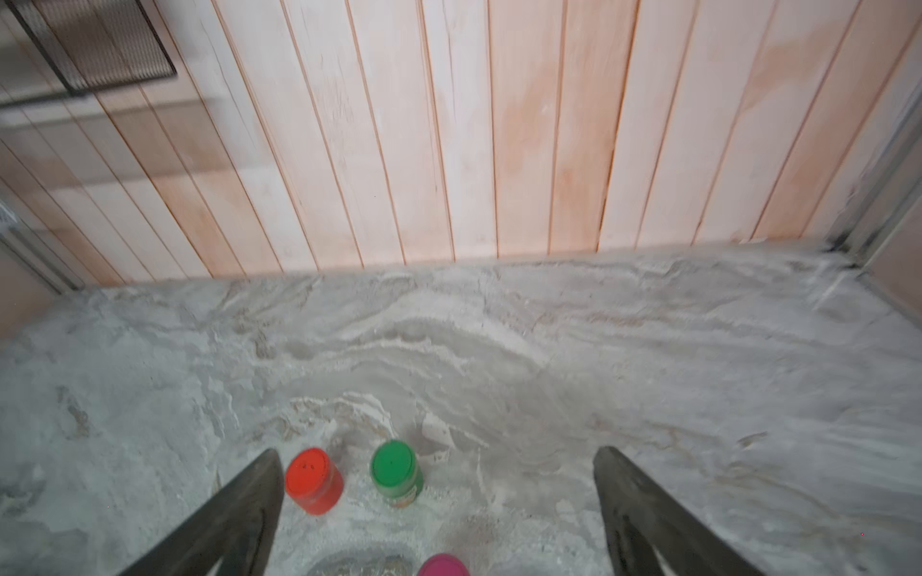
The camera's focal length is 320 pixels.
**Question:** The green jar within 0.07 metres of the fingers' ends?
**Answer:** No

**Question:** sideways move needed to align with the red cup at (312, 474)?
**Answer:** 0.097 metres to the left

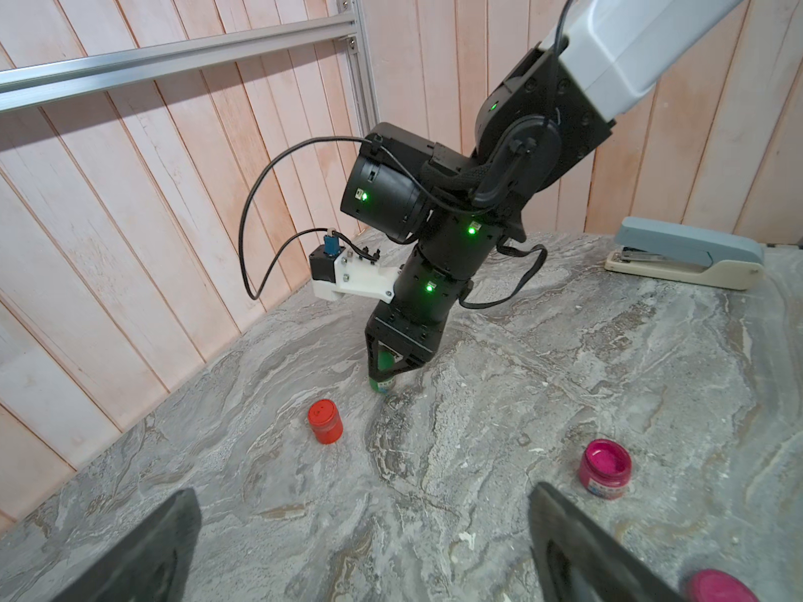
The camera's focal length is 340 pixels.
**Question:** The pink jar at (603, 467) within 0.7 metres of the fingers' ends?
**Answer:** Yes

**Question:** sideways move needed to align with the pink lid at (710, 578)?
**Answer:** 0.228 metres to the right

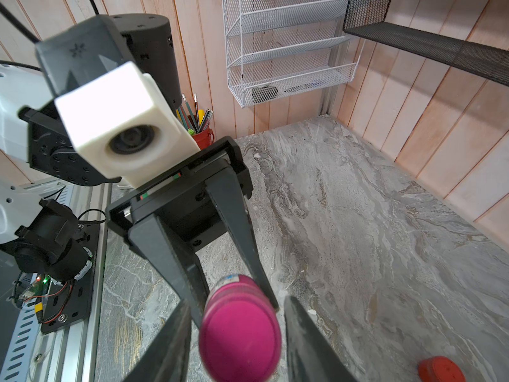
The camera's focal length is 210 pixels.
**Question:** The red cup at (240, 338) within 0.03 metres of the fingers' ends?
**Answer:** Yes

